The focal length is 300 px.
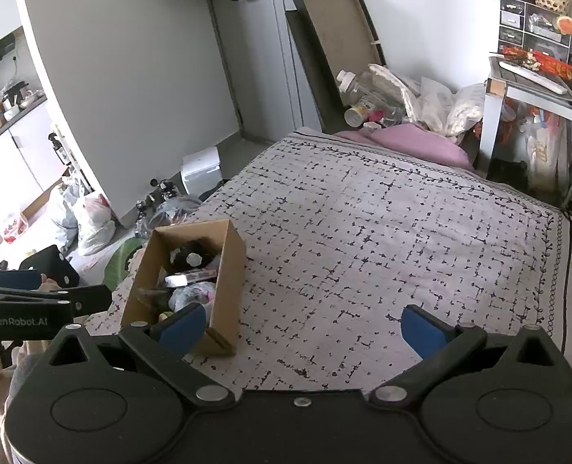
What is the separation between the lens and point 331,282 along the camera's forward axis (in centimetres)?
46.7

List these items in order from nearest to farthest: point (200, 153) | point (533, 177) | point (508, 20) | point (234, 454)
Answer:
1. point (234, 454)
2. point (508, 20)
3. point (533, 177)
4. point (200, 153)

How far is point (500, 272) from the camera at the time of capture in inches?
15.61

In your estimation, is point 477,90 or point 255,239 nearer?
point 255,239

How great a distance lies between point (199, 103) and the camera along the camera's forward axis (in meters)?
1.52

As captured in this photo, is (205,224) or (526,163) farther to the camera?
(526,163)

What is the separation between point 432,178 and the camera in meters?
0.58

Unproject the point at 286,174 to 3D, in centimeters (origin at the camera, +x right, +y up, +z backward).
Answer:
(0.1, 13.1, -68.5)

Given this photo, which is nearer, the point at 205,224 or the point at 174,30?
the point at 205,224

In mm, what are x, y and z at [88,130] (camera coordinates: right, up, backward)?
(-892, 454, -1104)

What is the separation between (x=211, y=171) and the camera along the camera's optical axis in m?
1.43

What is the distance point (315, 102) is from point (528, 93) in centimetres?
58.5

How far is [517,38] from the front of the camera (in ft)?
1.66

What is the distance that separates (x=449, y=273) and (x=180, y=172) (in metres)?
1.47

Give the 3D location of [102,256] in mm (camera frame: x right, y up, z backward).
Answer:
(-921, -121, -1322)

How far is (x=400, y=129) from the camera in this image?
725 mm

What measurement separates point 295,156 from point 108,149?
1.02 metres

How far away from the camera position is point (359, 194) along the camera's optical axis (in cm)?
59.3

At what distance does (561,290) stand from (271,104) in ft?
4.96

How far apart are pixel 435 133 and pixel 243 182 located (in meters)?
0.52

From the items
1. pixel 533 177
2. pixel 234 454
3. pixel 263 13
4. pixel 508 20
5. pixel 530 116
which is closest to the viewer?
pixel 234 454

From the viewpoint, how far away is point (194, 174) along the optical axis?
1421 mm

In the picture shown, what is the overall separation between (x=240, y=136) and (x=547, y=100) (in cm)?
169.0
